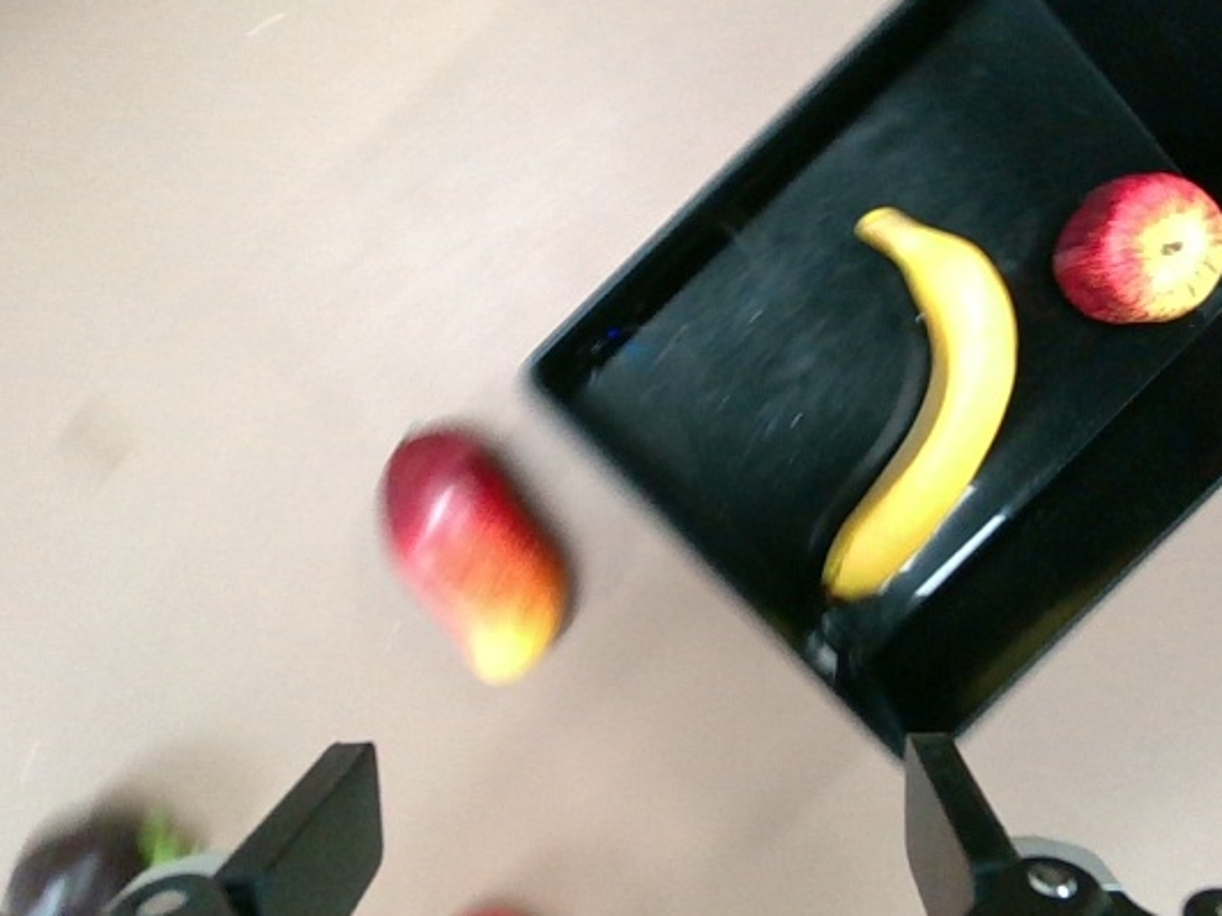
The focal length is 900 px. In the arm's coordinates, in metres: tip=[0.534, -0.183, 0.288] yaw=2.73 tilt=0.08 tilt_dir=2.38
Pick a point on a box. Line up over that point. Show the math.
Box: at (721, 321)
Spot straight below the gripper: (641, 507)
Error right in the image ≈ 0.042 m
Error up in the image ≈ 0.078 m
Image right, in the arm's axes = (cos(yaw), sin(yaw)) = (cos(2.73), sin(2.73)) = (-0.916, 0.400)
Image up, in the arm's axes = (-sin(yaw), cos(yaw)) = (-0.400, -0.916)
Move = error right × image right + error up × image up = 0.042 × (-0.916, 0.400) + 0.078 × (-0.400, -0.916) = (-0.070, -0.055) m
Target = tip + move = (0.534, -0.183) + (-0.070, -0.055) = (0.464, -0.238) m
Distance to move = √((-0.070)² + (-0.055)²) = 0.089 m
Lined up to begin with (within 0.02 m)? 0.089 ≥ 0.02, so no
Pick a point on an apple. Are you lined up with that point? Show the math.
Apple: at (1142, 247)
Spot straight below the gripper: (641, 507)
Error right in the image ≈ 0.227 m
Error up in the image ≈ 0.108 m
Image right, in the arm's axes = (cos(yaw), sin(yaw)) = (cos(2.73), sin(2.73)) = (-0.916, 0.400)
Image up, in the arm's axes = (-sin(yaw), cos(yaw)) = (-0.400, -0.916)
Move = error right × image right + error up × image up = 0.227 × (-0.916, 0.400) + 0.108 × (-0.400, -0.916) = (-0.251, -0.008) m
Target = tip + move = (0.534, -0.183) + (-0.251, -0.008) = (0.283, -0.191) m
Distance to move = √((-0.251)² + (-0.008)²) = 0.251 m
Lined up (within 0.02 m)? 0.251 ≥ 0.02, so no
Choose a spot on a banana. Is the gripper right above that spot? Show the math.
Banana: at (937, 424)
Spot straight below the gripper: (641, 507)
Error right in the image ≈ 0.136 m
Error up in the image ≈ 0.030 m
Image right, in the arm's axes = (cos(yaw), sin(yaw)) = (cos(2.73), sin(2.73)) = (-0.916, 0.400)
Image up, in the arm's axes = (-sin(yaw), cos(yaw)) = (-0.400, -0.916)
Move = error right × image right + error up × image up = 0.136 × (-0.916, 0.400) + 0.030 × (-0.400, -0.916) = (-0.137, 0.027) m
Target = tip + move = (0.534, -0.183) + (-0.137, 0.027) = (0.397, -0.156) m
Distance to move = √((-0.137)² + 0.027²) = 0.140 m
Lined up (within 0.02 m)? 0.140 ≥ 0.02, so no
